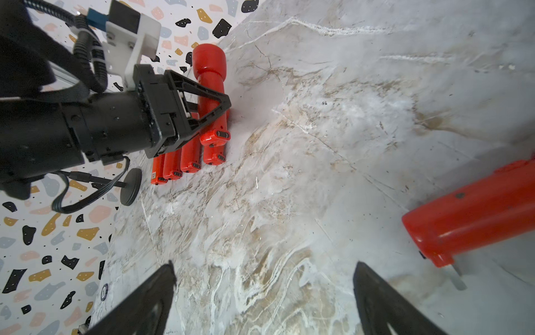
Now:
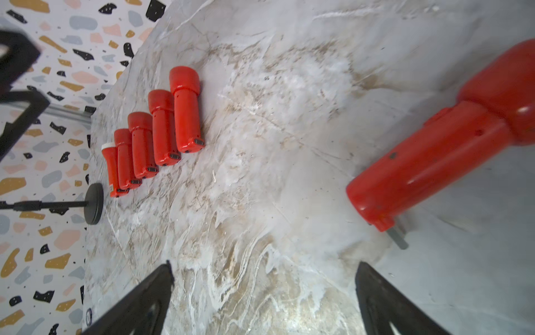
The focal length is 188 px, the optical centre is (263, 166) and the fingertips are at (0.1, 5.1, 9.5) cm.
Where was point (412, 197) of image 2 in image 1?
[475, 239]
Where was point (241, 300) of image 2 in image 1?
[268, 308]
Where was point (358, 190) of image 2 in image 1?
[418, 222]
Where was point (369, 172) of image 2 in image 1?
[431, 206]
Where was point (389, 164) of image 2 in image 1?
[455, 202]
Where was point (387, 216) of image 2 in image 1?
[446, 253]
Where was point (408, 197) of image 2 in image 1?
[471, 239]
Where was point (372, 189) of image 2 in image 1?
[433, 223]
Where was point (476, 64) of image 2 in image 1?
out of view
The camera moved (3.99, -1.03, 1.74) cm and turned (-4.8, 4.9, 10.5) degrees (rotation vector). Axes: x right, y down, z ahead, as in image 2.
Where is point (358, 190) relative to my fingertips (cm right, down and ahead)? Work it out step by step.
In image 1: (418, 222)
Lens distortion: small
With the camera's turn undone = (418, 222) rotated by (4.8, -4.9, -10.5) degrees = (396, 177)
Shift in x = 396 - 358 = 38 px
Pixels from centre = 396 - 263 = 133 px
Depth = (focal length * move right - pixels from centre * move ahead) / shift = (188 * 3.99 - 133 * 1.74) / 38 = (750.12 - 231.42) / 38 = 518.7 / 38 = 13.7 cm
Right of the camera = (x - centre x) * depth / focal length = (358 - 263) * 13.7 / 188 = 6.9 cm
Down from the camera = (y - centre y) * depth / focal length = (190 - 166) * 13.7 / 188 = 1.7 cm
Offset = (right, down, depth) - fingertips = (6.9, 1.7, 13.7) - (0.1, 5.1, 9.5) = (6.8, -3.4, 4.2) cm
Between the fingers? no
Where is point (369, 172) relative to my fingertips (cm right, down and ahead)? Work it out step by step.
In image 1: (431, 206)
Lens distortion: small
With the camera's turn undone = (431, 206) rotated by (4.8, -4.9, -10.5) degrees = (406, 160)
Shift in x = 406 - 369 = 37 px
Pixels from centre = 406 - 263 = 143 px
Depth = (focal length * move right - pixels from centre * move ahead) / shift = (188 * 3.99 - 143 * 1.74) / 37 = (750.12 - 248.82) / 37 = 501.3 / 37 = 13.5 cm
Right of the camera = (x - centre x) * depth / focal length = (369 - 263) * 13.5 / 188 = 7.6 cm
Down from the camera = (y - centre y) * depth / focal length = (172 - 166) * 13.5 / 188 = 0.4 cm
Offset = (right, down, depth) - fingertips = (7.6, 0.4, 13.5) - (0.1, 5.1, 9.5) = (7.5, -4.7, 4.0) cm
Between the fingers? no
